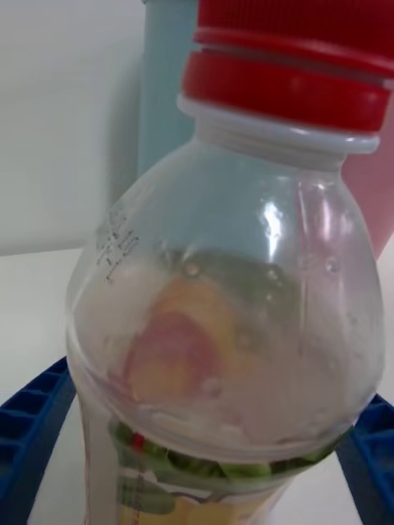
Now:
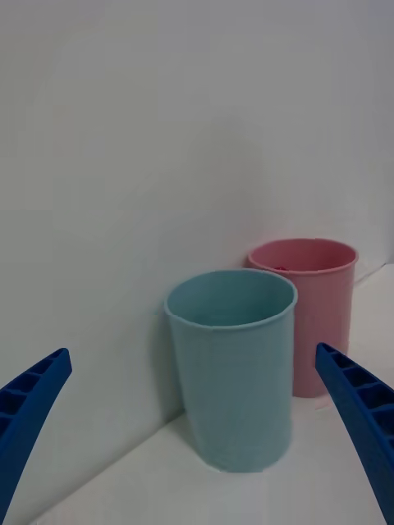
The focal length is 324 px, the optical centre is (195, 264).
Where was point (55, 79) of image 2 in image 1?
out of view
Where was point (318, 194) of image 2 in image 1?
out of view
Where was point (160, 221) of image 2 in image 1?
out of view
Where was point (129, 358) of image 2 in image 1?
[78, 109]
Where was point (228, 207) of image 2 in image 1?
out of view
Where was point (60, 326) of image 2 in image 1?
out of view
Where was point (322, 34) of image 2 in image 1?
out of view
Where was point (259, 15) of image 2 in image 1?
out of view
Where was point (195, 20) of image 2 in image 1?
out of view
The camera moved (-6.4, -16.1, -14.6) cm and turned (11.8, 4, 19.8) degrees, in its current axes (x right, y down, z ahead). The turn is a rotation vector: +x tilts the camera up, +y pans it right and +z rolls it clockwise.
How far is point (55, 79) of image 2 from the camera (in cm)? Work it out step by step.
Match in image 1: out of view, so can't triangulate
Depth by eye ~ 32.2 cm
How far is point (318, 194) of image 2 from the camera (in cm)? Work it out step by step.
Match in image 1: out of view, so can't triangulate
Depth by eye ~ 65.6 cm
